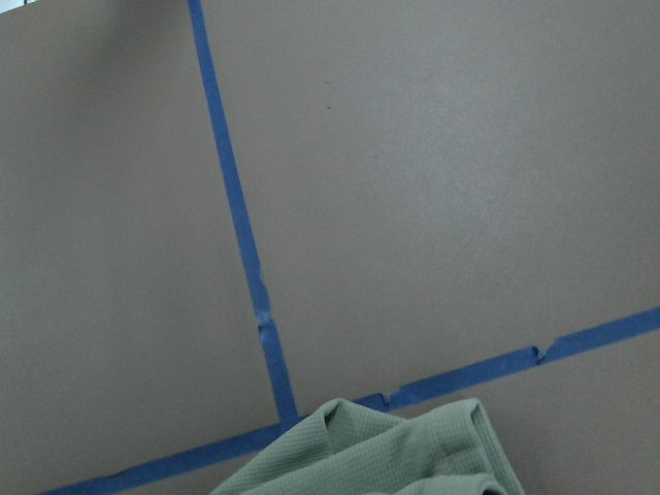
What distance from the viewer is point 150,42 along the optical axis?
0.366 metres

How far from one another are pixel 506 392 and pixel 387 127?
16.8 centimetres

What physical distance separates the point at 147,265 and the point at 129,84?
151mm

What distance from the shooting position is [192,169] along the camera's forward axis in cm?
31.2

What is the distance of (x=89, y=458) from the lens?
24.8 centimetres

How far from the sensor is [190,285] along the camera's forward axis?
0.278 m

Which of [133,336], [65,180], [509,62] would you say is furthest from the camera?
[65,180]

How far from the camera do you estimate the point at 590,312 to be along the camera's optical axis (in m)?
0.235

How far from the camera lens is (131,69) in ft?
1.172

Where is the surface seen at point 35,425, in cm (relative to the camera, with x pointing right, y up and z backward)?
(-16.2, -9.8, -26.0)

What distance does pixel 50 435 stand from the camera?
0.843 feet

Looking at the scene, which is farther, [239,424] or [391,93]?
[391,93]

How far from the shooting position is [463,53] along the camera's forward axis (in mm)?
311

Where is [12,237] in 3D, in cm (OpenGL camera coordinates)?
(-21.0, 0.5, -31.4)

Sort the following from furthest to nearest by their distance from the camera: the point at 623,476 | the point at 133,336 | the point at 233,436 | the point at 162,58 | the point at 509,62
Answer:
the point at 162,58
the point at 509,62
the point at 133,336
the point at 233,436
the point at 623,476

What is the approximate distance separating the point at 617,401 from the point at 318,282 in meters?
0.155

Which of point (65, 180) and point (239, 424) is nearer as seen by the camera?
point (239, 424)

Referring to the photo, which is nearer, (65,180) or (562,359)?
(562,359)

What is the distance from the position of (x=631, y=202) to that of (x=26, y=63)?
0.442 m

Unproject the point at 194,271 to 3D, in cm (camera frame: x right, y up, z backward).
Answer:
(-8.1, -1.5, -28.1)

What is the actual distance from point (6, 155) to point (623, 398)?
0.413 metres

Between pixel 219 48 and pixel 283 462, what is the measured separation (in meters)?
0.283

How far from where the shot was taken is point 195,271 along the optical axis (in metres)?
0.281
